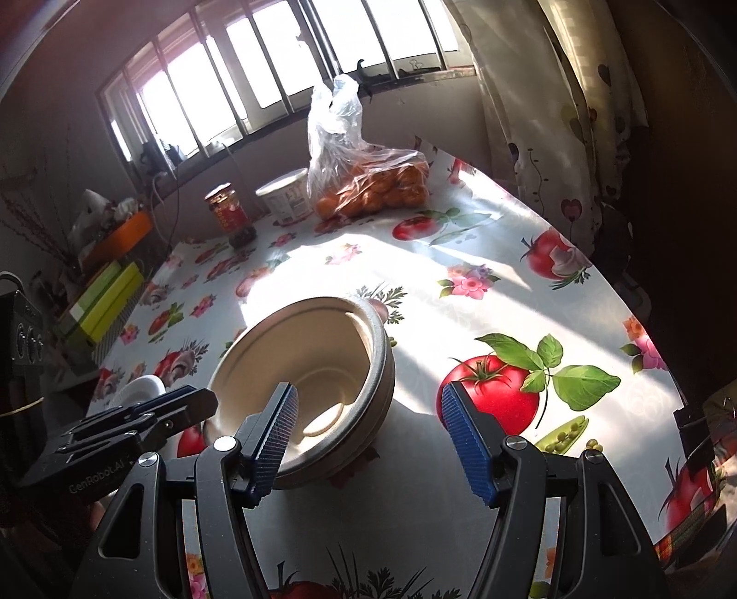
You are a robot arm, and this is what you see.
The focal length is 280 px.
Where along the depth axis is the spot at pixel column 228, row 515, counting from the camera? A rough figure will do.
Approximately 2 in.

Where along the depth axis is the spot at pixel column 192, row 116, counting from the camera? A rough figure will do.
Approximately 21 in.

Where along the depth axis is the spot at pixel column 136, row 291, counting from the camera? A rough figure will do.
Approximately 24 in.

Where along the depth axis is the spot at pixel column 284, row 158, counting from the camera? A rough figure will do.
Approximately 25 in.

